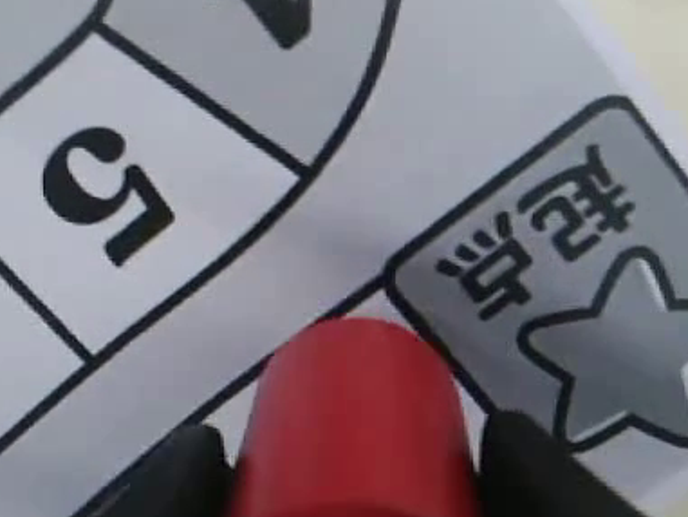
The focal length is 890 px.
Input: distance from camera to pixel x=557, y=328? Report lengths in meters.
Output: I'd say 0.16 meters.
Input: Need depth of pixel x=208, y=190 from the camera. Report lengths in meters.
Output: The camera is 0.16 meters from pixel x=208, y=190.
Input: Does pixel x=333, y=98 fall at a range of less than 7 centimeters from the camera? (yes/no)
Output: No.
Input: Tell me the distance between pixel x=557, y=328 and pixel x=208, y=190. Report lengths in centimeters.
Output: 7 centimeters
